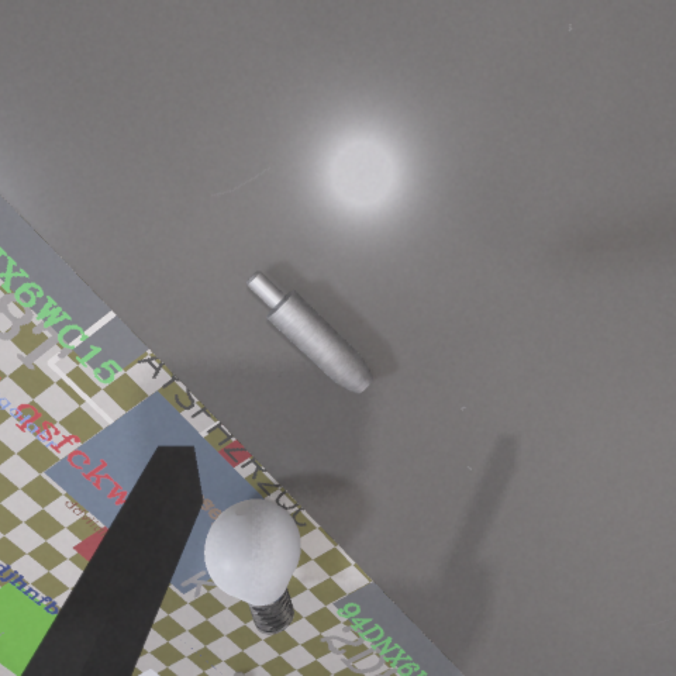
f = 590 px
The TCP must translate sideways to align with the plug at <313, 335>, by 3 centimetres left.
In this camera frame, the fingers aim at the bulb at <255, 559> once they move down.
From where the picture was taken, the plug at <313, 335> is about 16 centimetres away.
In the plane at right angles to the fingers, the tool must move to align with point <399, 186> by 1 centimetre left and 3 centimetres up.
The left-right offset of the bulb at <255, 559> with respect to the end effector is 5 centimetres left.
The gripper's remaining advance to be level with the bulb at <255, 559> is 5 centimetres.
